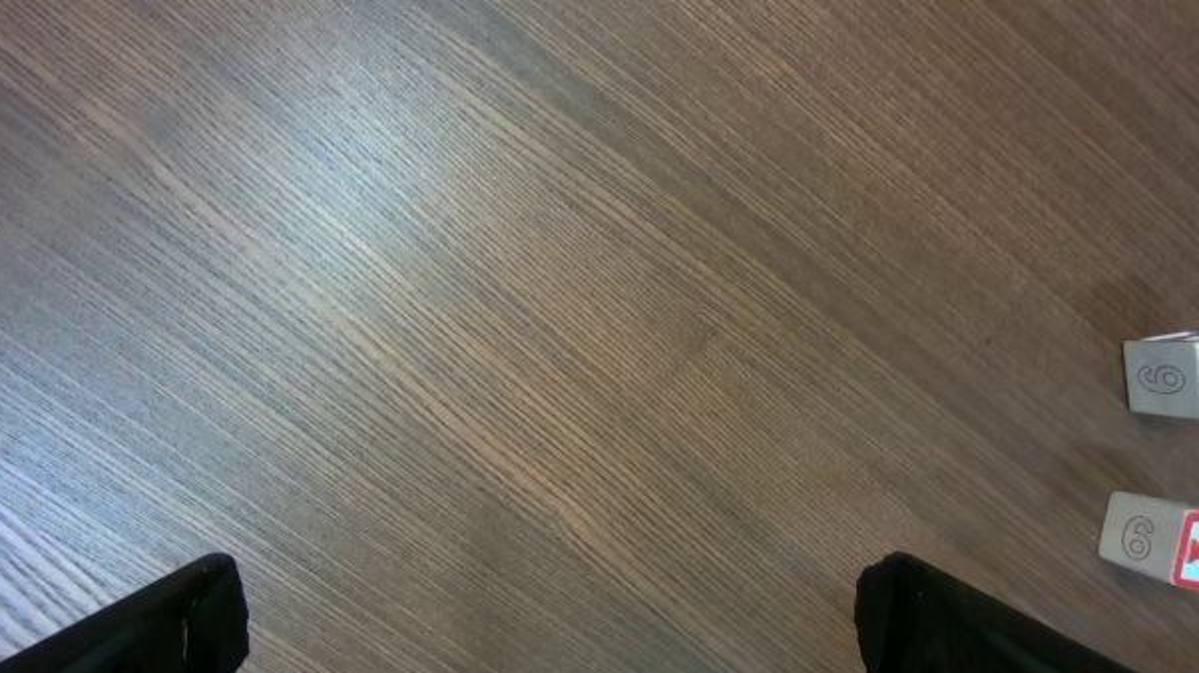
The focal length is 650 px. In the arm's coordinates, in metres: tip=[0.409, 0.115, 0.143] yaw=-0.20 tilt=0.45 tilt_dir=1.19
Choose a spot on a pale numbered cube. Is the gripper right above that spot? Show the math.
Pale numbered cube: pixel (1162, 357)
Where the gripper would land: (526, 442)
Gap right in the image ~ 0.251 m
Gap up in the image ~ 0.037 m
Image right, in the arm's axes = (cos(yaw), sin(yaw)) = (cos(-0.20), sin(-0.20)) = (0.980, -0.199)
Image up, in the arm's axes = (-sin(yaw), cos(yaw)) = (0.199, 0.980)
Move = gap right * image right + gap up * image up = 0.251 * (0.980, -0.199) + 0.037 * (0.199, 0.980) = (0.253, -0.014) m
Target = tip + move = (0.409, 0.115) + (0.253, -0.014) = (0.662, 0.101) m
Distance to move = sqrt(0.253**2 + (-0.014)**2) = 0.253 m
Lined up (within 0.02 m)? 0.253 >= 0.02, so no
